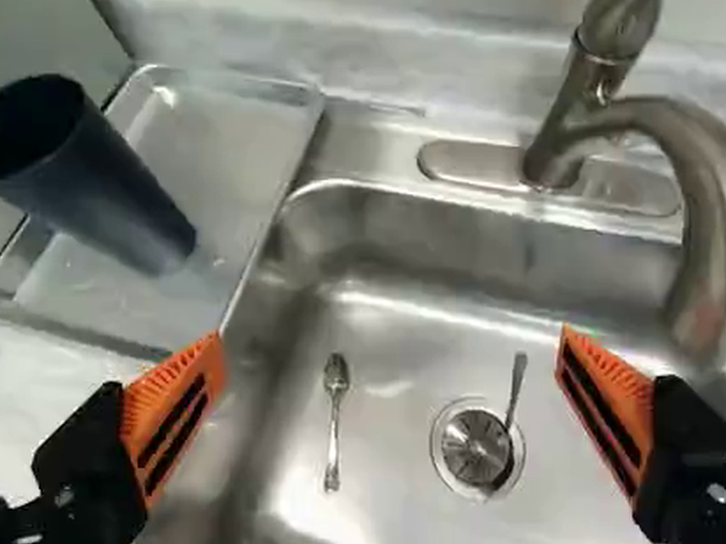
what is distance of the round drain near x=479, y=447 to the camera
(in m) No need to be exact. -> I'd estimate 0.52 m.
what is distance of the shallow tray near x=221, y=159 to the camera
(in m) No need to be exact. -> I'd estimate 0.47 m.
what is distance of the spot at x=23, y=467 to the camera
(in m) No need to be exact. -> I'd estimate 0.36 m.
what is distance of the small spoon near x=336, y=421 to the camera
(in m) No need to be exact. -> I'd estimate 0.55 m.
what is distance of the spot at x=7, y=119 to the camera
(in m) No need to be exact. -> I'd estimate 0.30 m.
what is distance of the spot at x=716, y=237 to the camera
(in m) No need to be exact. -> I'd estimate 0.17 m.
